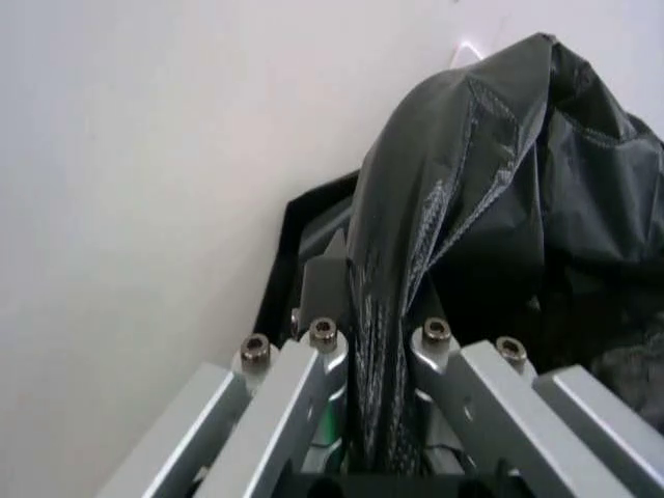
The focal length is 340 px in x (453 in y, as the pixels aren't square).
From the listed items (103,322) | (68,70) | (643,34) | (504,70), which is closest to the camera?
(504,70)

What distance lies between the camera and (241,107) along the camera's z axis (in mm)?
298

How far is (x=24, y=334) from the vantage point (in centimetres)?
29.5

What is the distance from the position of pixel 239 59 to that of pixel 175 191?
0.104 metres

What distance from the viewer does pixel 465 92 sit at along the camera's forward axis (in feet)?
0.377

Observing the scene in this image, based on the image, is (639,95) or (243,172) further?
(639,95)

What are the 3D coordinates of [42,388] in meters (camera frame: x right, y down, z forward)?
(-0.271, 0.098, 0.315)

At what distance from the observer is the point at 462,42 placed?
0.355m

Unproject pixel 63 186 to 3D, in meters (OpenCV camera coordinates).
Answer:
(-0.215, -0.039, 0.270)

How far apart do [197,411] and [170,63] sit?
0.860 feet

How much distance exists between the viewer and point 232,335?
1.214 feet

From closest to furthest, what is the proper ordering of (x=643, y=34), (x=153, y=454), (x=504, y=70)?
(x=153, y=454)
(x=504, y=70)
(x=643, y=34)

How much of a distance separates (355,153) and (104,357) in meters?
0.293

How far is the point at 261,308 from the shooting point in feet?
1.194

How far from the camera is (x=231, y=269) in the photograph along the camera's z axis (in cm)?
34.5

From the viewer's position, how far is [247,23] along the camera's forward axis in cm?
27.9

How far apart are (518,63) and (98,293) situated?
0.345 metres

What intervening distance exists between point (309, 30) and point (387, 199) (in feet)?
0.777

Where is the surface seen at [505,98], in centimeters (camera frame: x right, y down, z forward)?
(6.2, -4.0, 11.8)

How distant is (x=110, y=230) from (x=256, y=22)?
18.5 cm

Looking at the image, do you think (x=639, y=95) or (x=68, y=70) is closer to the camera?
(x=68, y=70)

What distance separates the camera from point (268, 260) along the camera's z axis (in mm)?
356

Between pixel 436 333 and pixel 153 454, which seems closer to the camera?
pixel 153 454
